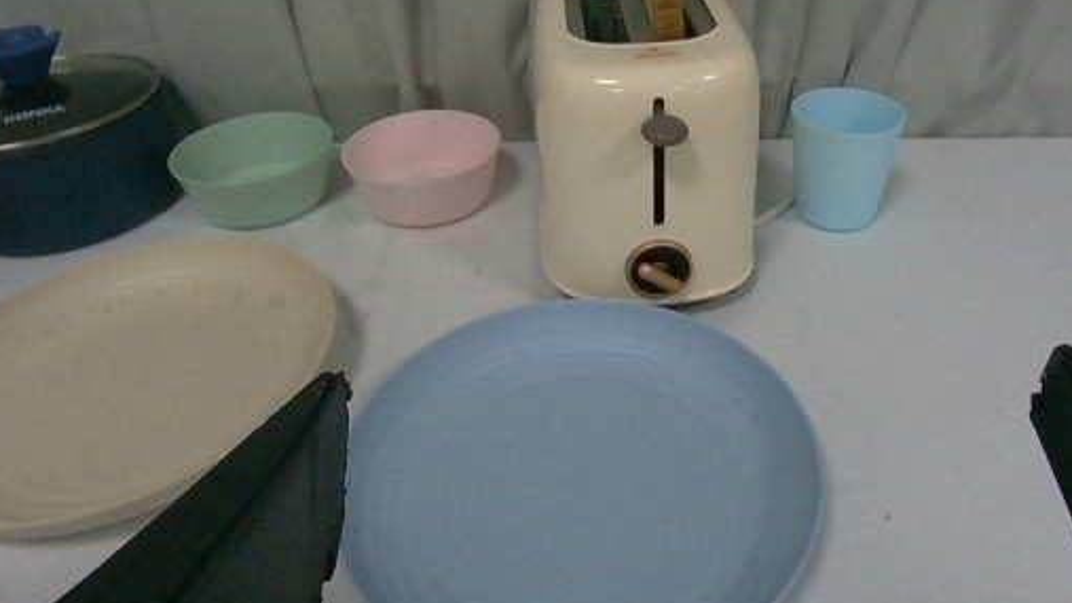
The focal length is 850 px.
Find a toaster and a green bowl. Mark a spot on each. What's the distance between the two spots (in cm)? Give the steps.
Toaster: pixel (643, 119), depth ≈ 45.4 cm
Green bowl: pixel (248, 161), depth ≈ 68.1 cm
Gap across the image ≈ 30.7 cm
Depth gap = 68.1 - 45.4 = 22.7 cm
Straight-line distance = √(gap across the image² + depth gap²) = √(30.7² + 22.7²) = 38.2 cm
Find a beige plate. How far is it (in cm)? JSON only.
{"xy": [75, 405], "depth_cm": 46.0}
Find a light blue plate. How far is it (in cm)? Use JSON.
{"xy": [582, 479], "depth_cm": 40.8}
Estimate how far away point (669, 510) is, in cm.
39.1
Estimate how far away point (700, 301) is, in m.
0.539
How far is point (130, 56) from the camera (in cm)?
68.0
